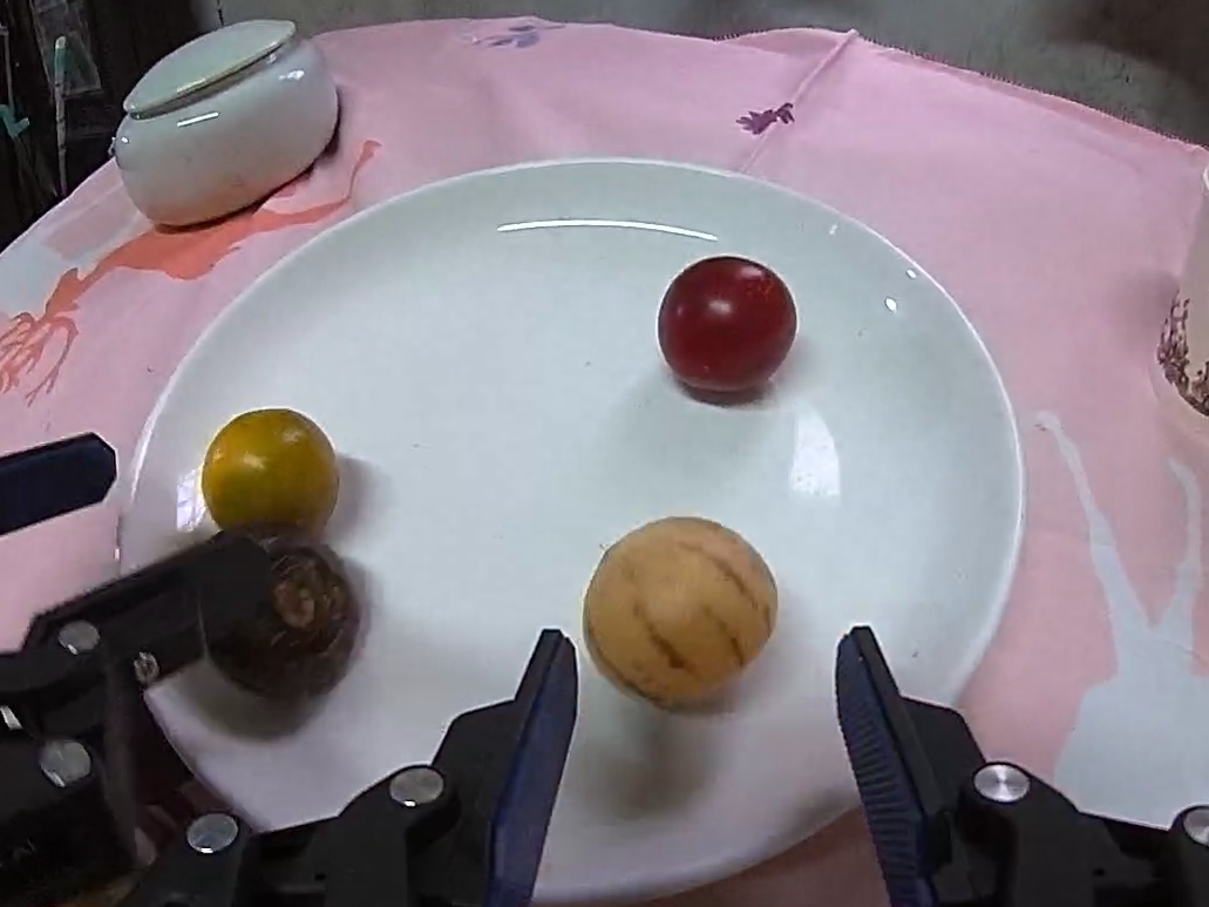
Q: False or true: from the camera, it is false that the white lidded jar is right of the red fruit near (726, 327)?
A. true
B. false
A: A.
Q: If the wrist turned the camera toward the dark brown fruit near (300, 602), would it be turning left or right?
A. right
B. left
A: B.
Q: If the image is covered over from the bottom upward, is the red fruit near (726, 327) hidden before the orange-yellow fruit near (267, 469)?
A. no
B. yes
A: A.
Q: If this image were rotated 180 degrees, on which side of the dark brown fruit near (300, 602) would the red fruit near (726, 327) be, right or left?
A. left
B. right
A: A.
